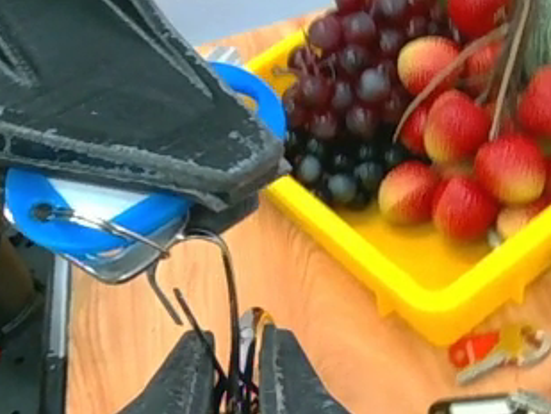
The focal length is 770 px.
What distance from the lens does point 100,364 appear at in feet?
1.54

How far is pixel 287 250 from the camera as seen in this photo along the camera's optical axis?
0.50 meters

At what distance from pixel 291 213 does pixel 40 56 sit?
0.38m

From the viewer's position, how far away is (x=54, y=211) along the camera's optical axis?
109mm

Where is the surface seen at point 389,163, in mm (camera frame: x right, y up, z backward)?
(71, 27, -487)

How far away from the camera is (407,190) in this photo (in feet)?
1.52

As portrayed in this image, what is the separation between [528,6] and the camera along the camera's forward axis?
39.3 centimetres

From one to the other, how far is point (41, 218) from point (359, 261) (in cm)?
30.7

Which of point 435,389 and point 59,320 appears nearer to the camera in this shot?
point 435,389

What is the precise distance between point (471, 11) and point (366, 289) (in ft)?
0.56

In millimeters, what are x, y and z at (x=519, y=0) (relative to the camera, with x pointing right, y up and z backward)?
(124, 104, -403)

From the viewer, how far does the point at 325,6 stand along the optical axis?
2.385ft

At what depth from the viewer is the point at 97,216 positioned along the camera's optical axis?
109 millimetres

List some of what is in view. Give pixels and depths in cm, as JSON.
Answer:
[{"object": "blue tag", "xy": [95, 211], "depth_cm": 10.9}]

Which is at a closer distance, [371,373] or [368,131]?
[371,373]

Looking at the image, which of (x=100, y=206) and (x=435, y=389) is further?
(x=435, y=389)

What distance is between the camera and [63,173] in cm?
11.0
